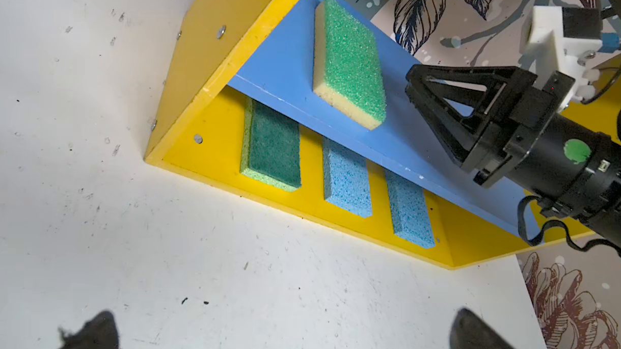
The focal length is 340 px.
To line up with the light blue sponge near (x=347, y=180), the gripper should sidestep right.
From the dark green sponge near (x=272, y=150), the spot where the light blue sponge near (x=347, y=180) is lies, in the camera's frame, 9.8 cm to the right, 4.1 cm down and 7.1 cm forward.
